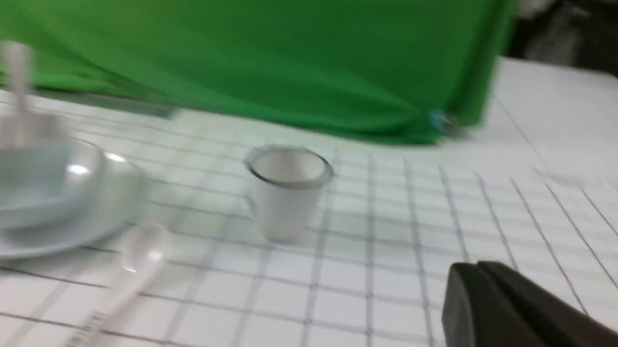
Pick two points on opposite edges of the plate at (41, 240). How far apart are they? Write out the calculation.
Physical size ~ 14.3 cm
Edges: (22, 258), (142, 171)
Size in the image = sqrt((142 - 22)**2 + (258 - 171)**2) = 148 px
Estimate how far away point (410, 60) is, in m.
0.629
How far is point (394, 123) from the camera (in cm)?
66.3
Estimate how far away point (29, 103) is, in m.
0.376
